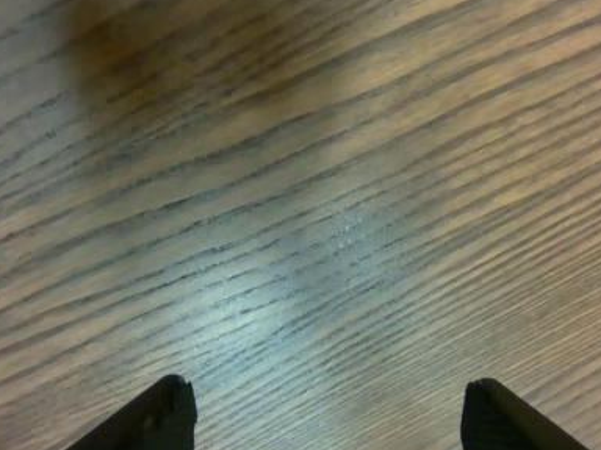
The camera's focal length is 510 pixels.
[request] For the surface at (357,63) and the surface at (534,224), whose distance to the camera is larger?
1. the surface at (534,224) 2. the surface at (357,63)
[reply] 1
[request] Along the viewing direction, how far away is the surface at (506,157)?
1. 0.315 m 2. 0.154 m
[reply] 2
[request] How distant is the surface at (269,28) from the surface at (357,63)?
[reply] 0.024 m.
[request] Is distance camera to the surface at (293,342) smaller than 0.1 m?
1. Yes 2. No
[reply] 2
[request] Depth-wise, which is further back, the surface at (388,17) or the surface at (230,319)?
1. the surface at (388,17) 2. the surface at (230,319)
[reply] 2
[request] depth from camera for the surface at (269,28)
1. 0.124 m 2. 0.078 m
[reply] 1
